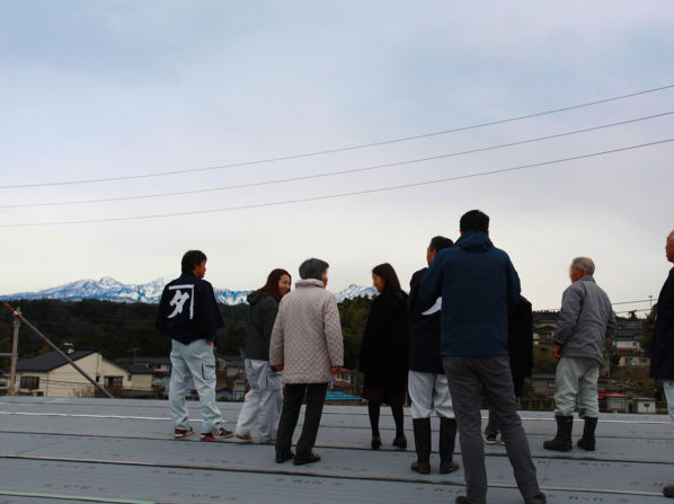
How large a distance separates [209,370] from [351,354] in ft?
163

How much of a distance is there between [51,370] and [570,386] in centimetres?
7540

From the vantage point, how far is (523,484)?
4.21 m

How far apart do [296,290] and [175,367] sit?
2.02 meters

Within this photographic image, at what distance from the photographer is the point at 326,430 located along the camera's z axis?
309 inches

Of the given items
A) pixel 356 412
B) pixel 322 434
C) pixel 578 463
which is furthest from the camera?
pixel 356 412

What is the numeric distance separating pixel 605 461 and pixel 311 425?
8.72 feet

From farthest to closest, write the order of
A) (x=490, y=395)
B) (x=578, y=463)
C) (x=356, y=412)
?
(x=356, y=412) → (x=578, y=463) → (x=490, y=395)

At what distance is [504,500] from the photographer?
4484 millimetres

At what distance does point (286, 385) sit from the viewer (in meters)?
6.04

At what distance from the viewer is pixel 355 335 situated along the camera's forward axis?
5789 cm

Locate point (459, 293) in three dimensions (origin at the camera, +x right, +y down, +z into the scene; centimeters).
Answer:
(84, 29, 440)

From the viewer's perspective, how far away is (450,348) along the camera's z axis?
14.4 ft

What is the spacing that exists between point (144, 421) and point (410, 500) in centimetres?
516

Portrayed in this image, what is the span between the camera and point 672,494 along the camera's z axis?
4.43 m

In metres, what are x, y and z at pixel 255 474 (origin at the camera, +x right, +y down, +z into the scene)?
(-0.69, 1.88, 5.48)

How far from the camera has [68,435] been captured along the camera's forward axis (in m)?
7.49

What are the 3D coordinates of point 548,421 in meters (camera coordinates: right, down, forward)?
(2.71, 2.17, 8.19)

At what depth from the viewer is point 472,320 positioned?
4.31 meters

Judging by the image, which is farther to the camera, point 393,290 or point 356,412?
point 356,412

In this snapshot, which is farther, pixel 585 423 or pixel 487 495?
pixel 585 423

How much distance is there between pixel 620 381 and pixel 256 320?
79.0 m

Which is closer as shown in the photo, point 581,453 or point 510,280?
point 510,280
